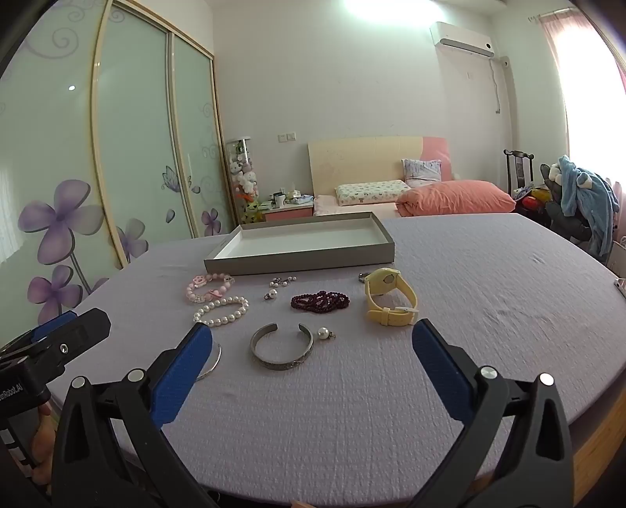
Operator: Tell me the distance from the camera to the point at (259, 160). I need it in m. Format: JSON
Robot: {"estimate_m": 2.30}
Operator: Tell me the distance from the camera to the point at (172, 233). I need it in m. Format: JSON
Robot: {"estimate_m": 1.43}
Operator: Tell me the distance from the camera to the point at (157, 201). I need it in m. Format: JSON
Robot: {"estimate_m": 1.29}
